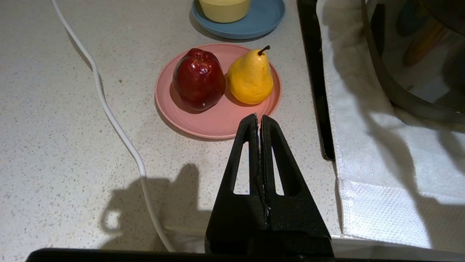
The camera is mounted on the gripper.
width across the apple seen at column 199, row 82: 7 centimetres.
